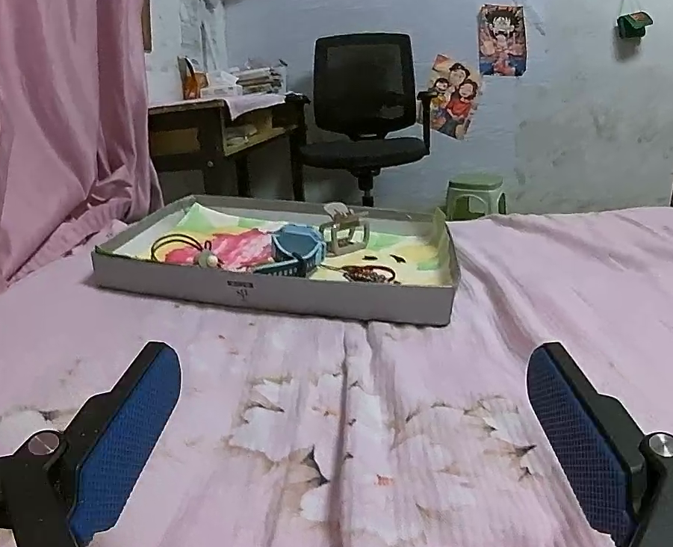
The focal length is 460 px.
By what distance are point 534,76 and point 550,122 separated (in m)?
0.25

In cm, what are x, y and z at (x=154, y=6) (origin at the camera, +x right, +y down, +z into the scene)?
(-67.3, -94.5, 136.4)

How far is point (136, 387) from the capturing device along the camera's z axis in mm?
94

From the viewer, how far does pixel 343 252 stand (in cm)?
51.8

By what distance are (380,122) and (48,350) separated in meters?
1.86

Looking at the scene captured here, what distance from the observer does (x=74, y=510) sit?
0.06m

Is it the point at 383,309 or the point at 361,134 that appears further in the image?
the point at 361,134

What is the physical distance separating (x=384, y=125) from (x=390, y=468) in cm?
192.3

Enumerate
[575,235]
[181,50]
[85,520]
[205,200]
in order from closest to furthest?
[85,520], [575,235], [205,200], [181,50]

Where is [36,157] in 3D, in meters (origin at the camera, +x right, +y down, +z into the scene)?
(-0.634, -0.224, 0.794)

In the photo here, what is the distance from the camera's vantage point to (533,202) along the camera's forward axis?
220.1 centimetres

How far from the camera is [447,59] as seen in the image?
1991mm

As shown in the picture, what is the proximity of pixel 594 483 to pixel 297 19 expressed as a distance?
2312 mm

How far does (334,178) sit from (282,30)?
0.80 metres

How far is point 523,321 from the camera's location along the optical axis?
35.2 cm

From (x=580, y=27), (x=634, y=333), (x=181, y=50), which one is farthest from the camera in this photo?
(x=580, y=27)

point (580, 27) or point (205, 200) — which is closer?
point (205, 200)

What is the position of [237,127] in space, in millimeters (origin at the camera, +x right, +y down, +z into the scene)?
(-333, -478, 1443)

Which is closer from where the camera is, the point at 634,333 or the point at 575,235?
the point at 634,333

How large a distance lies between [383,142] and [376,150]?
11.1 cm

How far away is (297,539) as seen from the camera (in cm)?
17.6

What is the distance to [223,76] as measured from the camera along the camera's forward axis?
5.490ft

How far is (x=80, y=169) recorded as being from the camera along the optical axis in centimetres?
90.8
